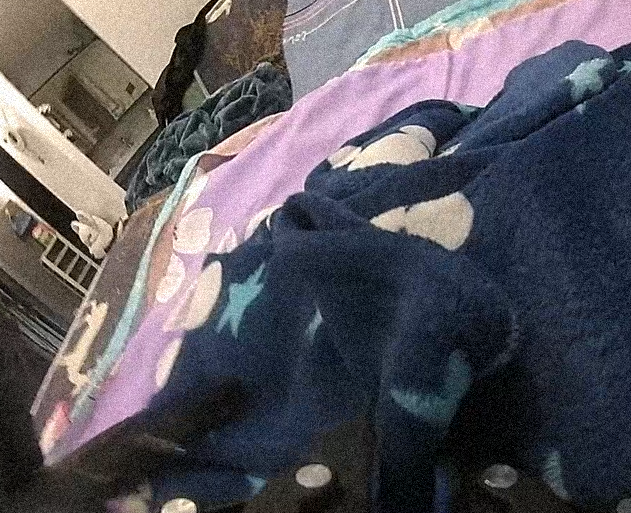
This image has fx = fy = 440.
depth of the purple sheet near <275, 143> 2.1 feet
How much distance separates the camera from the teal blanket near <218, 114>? 3.5 feet
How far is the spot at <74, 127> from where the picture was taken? 10.5 feet
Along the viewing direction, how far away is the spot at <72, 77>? 10.5 feet
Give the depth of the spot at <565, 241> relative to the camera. 0.3 feet
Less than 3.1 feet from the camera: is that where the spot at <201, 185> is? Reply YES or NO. YES
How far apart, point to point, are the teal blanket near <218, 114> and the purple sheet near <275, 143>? 1.6 feet
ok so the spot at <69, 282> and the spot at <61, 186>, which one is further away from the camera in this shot the spot at <69, 282>
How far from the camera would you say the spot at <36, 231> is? 12.2 feet
